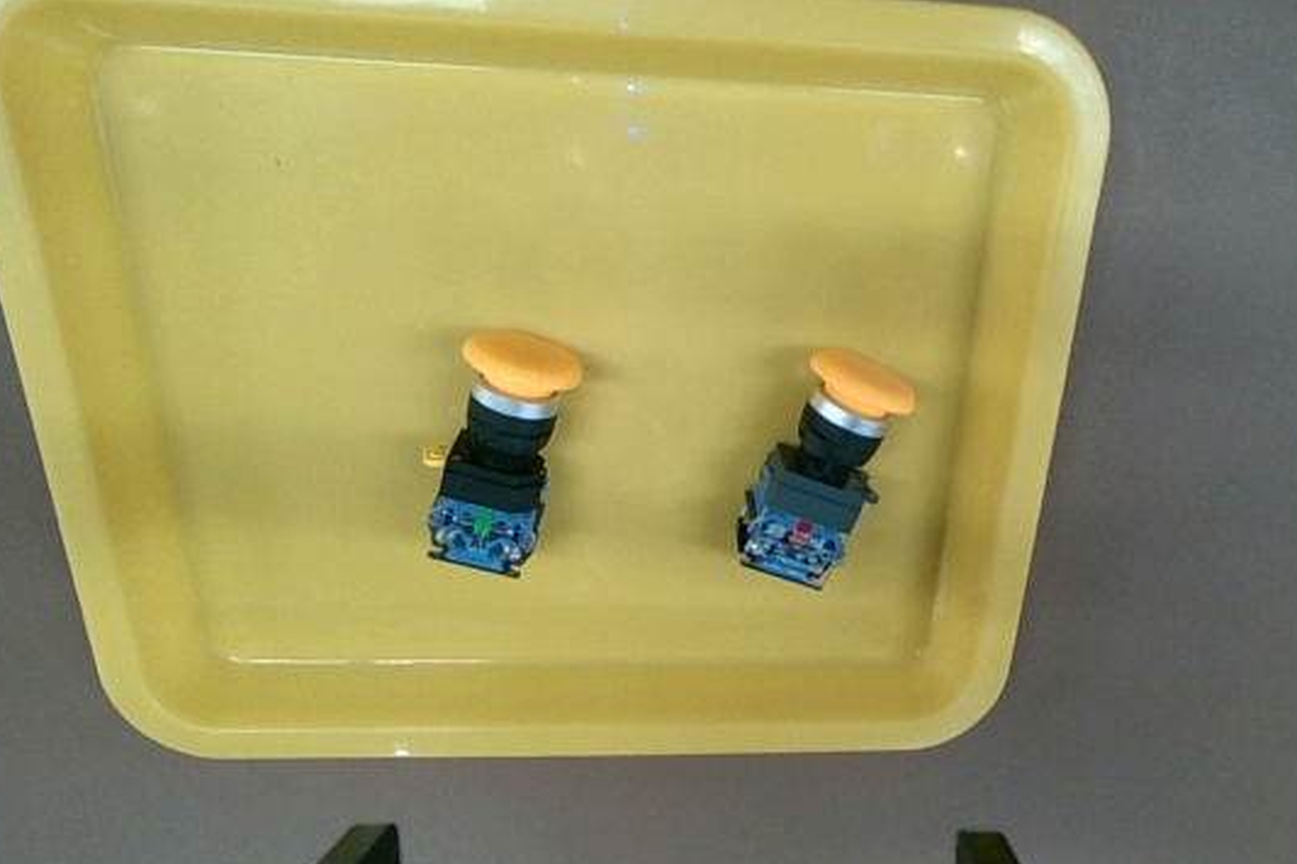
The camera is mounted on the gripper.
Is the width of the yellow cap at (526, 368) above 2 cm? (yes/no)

yes

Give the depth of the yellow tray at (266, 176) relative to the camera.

Approximately 29.6 cm.

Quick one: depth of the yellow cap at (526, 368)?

It's about 30.0 cm away.

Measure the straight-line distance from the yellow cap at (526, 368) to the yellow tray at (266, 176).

Somewhere around 10.2 cm.

